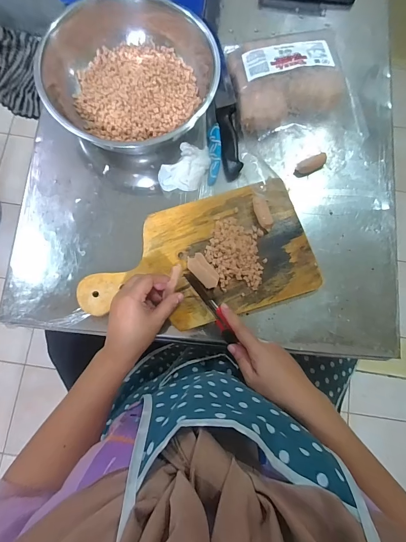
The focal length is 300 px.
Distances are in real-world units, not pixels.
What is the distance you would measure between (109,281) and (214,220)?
0.601ft

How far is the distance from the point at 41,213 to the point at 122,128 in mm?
186

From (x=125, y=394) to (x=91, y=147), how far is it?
0.414 m

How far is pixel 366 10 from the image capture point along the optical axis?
0.568 metres

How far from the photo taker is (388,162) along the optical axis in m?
0.489

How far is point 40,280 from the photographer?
1.480 ft

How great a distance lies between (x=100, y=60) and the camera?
50.7cm

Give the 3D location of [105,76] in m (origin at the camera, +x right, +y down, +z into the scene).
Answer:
(-0.162, -0.324, 0.495)

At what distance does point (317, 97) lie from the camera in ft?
1.550

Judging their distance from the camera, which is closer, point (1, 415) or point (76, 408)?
point (76, 408)

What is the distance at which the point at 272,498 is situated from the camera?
0.633 feet

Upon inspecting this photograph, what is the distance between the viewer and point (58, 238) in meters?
0.459

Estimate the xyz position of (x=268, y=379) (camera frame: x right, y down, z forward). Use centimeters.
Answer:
(7.6, 12.8, 34.9)

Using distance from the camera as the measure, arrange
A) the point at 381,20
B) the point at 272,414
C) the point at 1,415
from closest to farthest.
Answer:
the point at 272,414 < the point at 381,20 < the point at 1,415

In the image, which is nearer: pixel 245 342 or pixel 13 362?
pixel 245 342

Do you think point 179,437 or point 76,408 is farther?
point 76,408

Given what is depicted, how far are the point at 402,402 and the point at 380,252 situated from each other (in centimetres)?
100.9

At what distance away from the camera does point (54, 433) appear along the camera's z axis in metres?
0.330

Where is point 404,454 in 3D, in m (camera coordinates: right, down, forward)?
(0.795, 0.723, 1.170)

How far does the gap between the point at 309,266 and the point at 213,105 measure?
318 millimetres

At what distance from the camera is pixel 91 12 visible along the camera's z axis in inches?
27.58

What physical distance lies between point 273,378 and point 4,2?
1.786 metres

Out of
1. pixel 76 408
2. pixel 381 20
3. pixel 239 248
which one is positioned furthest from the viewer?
pixel 381 20
